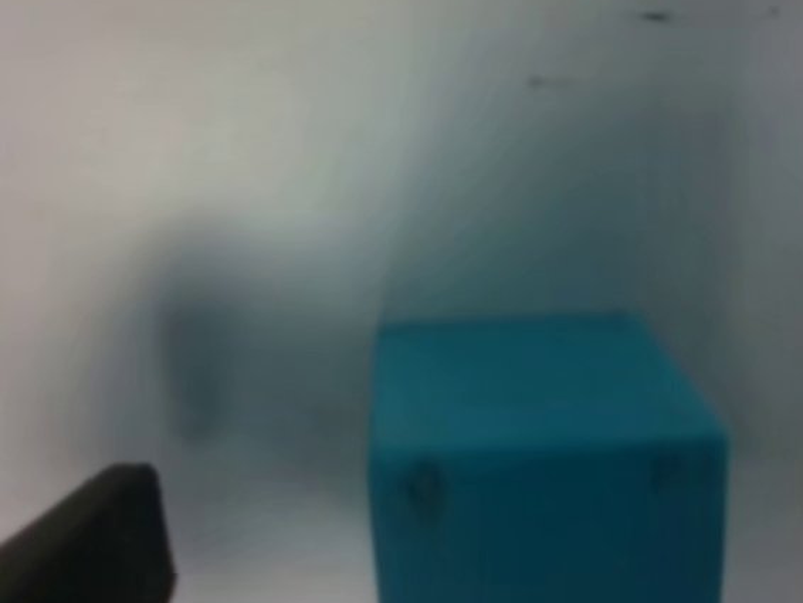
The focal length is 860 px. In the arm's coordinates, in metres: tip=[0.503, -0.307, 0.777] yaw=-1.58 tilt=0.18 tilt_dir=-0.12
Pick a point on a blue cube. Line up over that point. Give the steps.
Blue cube: pixel (546, 463)
Going straight down, the gripper lands at: (474, 494)
Gap right in the image ≈ 0.006 m
Gap up in the image ≈ 0.013 m
Image right, in the arm's axes = (cos(yaw), sin(yaw)) = (cos(-1.58), sin(-1.58)) = (-0.009, -1.000)
Image up, in the arm's axes = (-sin(yaw), cos(yaw)) = (1.000, -0.009)
Move = gap right × image right + gap up × image up = 0.006 × (-0.009, -1.000) + 0.013 × (1.000, -0.009) = (0.013, -0.006) m
Target = tip + move = (0.503, -0.307) + (0.013, -0.006) = (0.516, -0.313) m
Distance to move = √(0.013² + (-0.006)²) = 0.014 m
Lined up before the move (within 0.02 m)? 0.014 < 0.02, so yes
